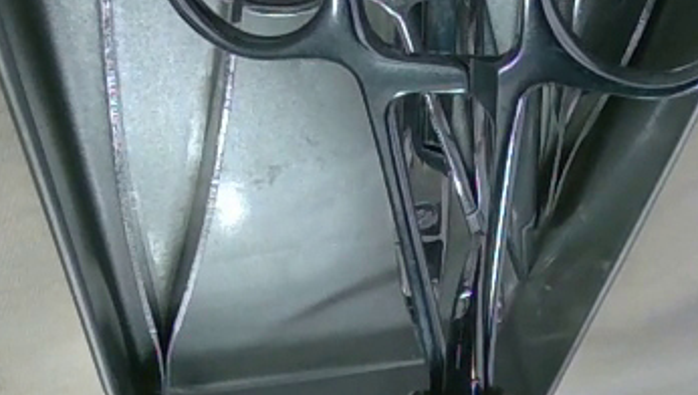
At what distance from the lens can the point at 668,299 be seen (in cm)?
21.3

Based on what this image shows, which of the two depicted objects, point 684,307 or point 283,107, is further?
point 684,307

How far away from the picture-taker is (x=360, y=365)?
0.212 meters

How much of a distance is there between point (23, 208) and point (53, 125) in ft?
0.062

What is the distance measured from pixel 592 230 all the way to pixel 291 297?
0.210 feet

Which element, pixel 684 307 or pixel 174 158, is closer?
pixel 174 158

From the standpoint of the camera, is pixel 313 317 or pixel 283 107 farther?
pixel 313 317

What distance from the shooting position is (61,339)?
181 mm

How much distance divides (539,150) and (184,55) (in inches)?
2.66

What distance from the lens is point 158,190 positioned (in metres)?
0.154

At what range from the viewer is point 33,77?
0.131 meters

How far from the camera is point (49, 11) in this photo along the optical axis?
125 millimetres

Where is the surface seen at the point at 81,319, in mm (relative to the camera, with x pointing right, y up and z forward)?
(-49, -23, 169)

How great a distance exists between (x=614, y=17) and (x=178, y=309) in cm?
10.1

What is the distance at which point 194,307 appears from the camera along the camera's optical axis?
0.181 m

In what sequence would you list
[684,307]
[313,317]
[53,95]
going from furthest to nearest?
[684,307] > [313,317] > [53,95]

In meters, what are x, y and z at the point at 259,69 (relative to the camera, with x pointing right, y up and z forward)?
(-0.013, 0.019, 0.137)

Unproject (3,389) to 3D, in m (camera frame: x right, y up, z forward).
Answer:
(-0.072, -0.041, 0.190)

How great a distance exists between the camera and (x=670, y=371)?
0.248 metres

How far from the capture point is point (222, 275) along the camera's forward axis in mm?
175

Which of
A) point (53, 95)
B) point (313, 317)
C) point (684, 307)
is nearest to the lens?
point (53, 95)

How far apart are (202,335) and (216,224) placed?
37 mm
